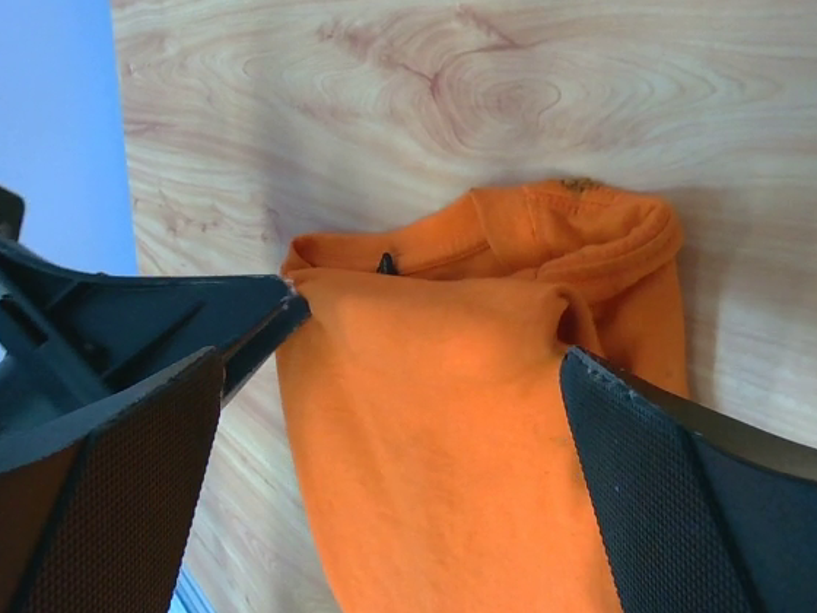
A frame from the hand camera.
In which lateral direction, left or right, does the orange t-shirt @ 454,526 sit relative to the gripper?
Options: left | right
right
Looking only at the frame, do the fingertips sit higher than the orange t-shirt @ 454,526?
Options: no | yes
yes
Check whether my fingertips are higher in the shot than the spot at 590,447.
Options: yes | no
yes
